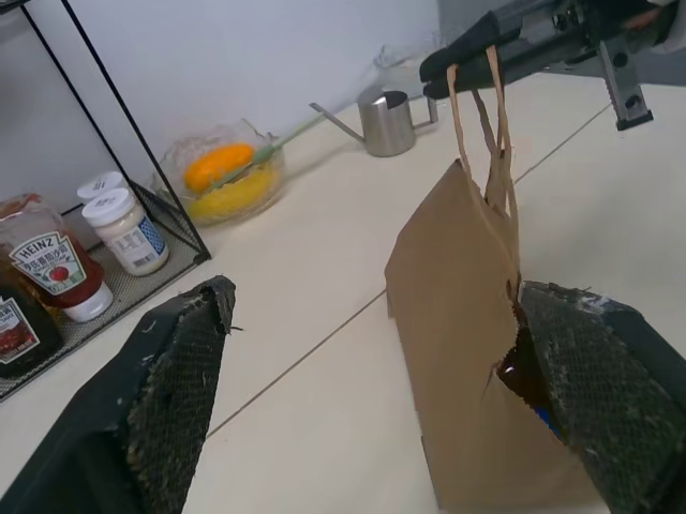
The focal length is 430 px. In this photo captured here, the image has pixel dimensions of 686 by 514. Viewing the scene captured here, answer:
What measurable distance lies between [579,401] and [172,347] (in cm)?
7.5

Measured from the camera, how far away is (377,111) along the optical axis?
57.5 cm

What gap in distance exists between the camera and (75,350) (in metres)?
0.451

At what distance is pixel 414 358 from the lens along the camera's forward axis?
319mm

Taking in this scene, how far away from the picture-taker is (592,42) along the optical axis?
7.08 inches

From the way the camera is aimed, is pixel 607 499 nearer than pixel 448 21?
Yes

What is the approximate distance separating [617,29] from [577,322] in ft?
0.528

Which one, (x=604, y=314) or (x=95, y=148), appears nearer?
(x=604, y=314)

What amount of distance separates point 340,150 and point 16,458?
0.540m

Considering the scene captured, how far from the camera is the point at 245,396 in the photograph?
0.351 m

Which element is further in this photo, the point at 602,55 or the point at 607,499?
the point at 602,55

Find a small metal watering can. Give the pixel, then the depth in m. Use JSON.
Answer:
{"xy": [384, 121], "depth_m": 0.581}

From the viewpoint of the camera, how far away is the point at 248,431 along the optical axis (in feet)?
1.069

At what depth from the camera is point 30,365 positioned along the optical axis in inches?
17.41

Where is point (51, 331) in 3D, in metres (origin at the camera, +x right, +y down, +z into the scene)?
(-0.320, 0.080, 0.454)

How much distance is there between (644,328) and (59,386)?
49.8cm

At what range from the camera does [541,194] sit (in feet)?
1.504

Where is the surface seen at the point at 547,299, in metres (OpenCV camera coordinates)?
(0.043, 0.009, 0.089)
